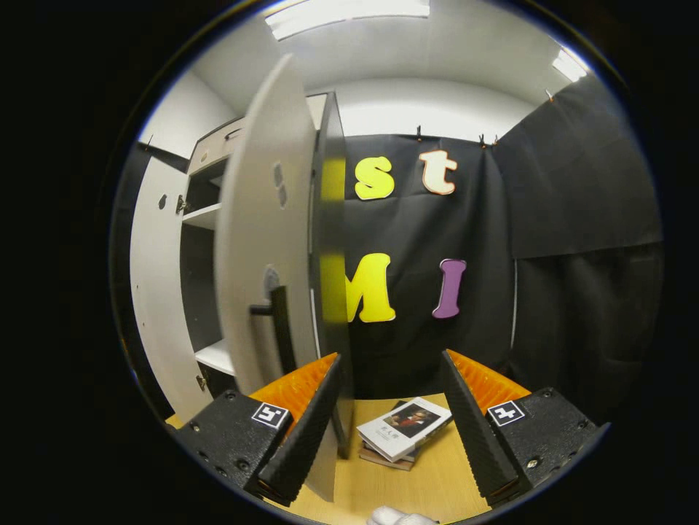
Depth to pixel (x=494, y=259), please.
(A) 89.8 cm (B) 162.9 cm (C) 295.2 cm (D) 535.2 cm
(A)
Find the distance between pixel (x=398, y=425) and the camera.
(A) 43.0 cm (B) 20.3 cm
(A)
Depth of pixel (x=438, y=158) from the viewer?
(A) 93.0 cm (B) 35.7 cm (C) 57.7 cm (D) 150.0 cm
(A)
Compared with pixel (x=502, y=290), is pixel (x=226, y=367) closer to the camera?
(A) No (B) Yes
(B)
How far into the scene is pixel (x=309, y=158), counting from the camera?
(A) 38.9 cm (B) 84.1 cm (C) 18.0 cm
(A)
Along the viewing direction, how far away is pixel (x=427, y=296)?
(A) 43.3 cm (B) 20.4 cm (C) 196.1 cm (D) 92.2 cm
(D)
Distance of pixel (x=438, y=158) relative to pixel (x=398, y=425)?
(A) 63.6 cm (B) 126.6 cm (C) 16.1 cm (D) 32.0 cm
(B)
